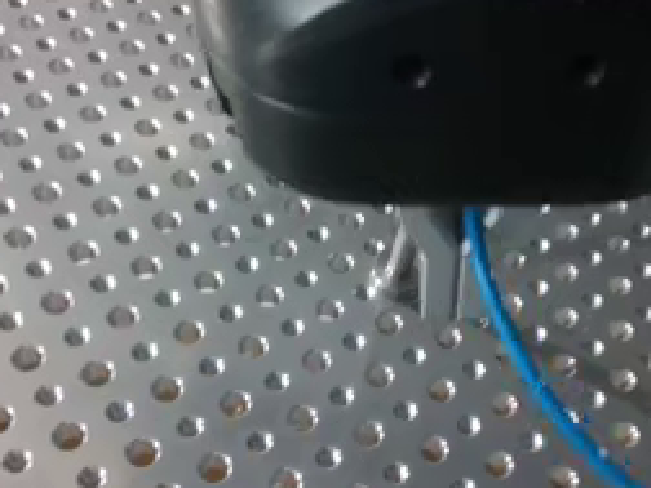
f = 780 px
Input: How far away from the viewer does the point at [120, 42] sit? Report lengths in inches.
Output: ~12.7 in
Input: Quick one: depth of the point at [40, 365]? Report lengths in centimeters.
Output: ~23.6 cm
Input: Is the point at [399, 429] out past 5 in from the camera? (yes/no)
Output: yes
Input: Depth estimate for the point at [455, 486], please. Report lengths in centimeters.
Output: ~22.3 cm
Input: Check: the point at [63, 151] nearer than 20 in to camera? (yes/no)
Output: yes
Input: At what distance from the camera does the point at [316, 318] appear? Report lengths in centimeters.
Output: ~25.4 cm
